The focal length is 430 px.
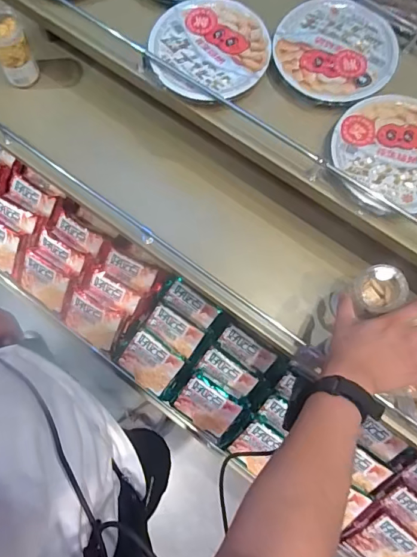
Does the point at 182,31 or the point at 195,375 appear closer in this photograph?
the point at 182,31

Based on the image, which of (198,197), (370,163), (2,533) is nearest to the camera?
(2,533)

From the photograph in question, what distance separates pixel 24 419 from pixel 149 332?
56.0 cm

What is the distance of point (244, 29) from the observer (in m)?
0.684

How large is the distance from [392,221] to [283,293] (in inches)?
7.61

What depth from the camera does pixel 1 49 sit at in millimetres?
717

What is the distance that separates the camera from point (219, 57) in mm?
672

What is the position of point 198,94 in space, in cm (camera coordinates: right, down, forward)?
(-1.9, -27.1, 65.2)

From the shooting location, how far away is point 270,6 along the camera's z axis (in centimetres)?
75.4

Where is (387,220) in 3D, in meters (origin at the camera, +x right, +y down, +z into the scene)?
(0.244, -0.079, 0.636)

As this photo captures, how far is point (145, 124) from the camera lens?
823mm

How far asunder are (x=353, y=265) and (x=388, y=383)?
0.271m

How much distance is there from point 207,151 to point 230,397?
0.489 m

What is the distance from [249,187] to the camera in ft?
2.675

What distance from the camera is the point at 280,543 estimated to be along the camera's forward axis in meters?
0.336

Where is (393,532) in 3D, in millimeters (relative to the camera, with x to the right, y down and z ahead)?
(350, 490, 845)

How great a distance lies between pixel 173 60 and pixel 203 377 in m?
0.587

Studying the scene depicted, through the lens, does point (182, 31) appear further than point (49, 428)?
Yes

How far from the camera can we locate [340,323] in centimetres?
59.1

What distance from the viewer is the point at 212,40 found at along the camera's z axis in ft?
2.228

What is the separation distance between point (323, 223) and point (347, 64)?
0.246 metres

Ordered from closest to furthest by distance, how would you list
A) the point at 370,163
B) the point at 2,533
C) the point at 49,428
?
the point at 2,533 < the point at 49,428 < the point at 370,163

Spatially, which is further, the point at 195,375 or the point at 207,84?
the point at 195,375
